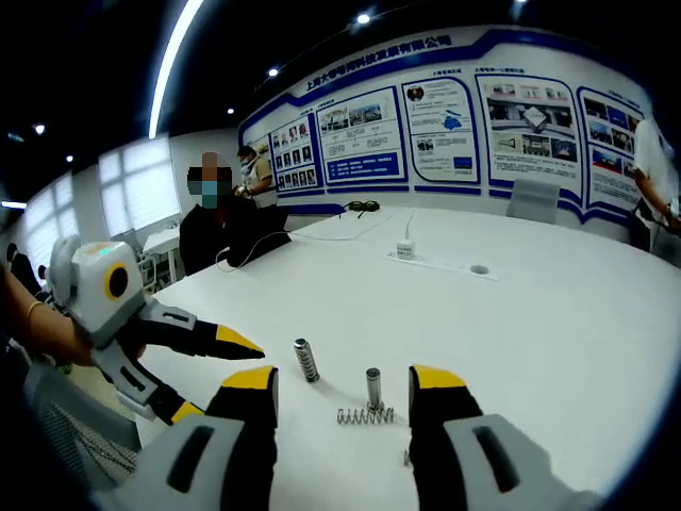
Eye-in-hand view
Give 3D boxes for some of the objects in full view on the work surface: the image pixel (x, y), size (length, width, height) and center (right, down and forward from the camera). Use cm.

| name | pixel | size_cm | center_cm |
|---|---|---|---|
| metal pin | [375, 404] | [1.2, 0.9, 5.8] | [2.9, 12.0, 16.7] |
| metal spring | [302, 348] | [1.6, 0.6, 5.7] | [-3.5, 11.3, 21.2] |

